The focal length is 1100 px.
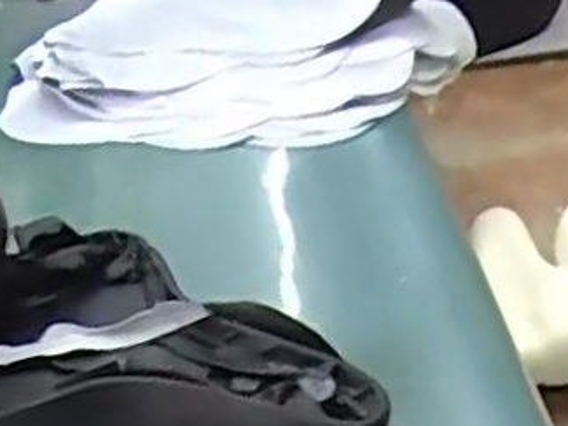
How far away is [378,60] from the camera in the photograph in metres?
0.990

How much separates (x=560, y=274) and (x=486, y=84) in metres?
0.588

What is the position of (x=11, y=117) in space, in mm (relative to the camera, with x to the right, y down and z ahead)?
(-253, -88, 1012)

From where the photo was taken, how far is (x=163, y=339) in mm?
532

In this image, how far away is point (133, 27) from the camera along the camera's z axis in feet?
3.473

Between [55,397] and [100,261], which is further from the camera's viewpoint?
[100,261]

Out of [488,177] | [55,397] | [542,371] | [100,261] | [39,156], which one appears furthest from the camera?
[488,177]

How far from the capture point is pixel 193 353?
1.730ft

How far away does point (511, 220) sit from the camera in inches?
40.39

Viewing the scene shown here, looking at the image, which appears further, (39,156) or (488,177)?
(488,177)

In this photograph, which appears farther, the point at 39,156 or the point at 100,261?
the point at 39,156

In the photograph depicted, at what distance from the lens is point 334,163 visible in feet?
2.825

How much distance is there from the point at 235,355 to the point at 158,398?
5.7cm

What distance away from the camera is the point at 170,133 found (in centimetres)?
92.7

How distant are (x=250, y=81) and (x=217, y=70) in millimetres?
38

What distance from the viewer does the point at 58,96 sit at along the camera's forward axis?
3.247 ft

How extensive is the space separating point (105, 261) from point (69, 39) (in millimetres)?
510

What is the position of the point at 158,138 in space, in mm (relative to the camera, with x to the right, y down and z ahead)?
(-108, -64, 937)

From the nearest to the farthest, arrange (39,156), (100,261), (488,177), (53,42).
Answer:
(100,261) → (39,156) → (53,42) → (488,177)

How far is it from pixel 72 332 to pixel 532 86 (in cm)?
110.0

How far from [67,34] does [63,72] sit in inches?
3.34

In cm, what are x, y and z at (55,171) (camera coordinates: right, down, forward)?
(-20.2, -3.6, 96.2)

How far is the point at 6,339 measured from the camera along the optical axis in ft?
1.795
